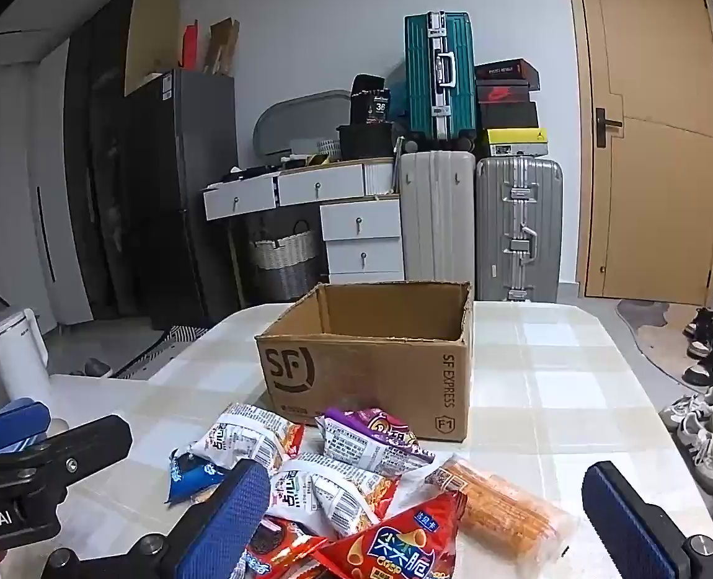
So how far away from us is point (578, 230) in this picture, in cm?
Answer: 207.5
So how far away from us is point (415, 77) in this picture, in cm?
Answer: 169.3
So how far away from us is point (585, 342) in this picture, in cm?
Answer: 51.7
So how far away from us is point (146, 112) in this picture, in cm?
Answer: 191.9
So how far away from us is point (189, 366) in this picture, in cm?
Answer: 59.7
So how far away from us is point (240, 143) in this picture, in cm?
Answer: 241.0
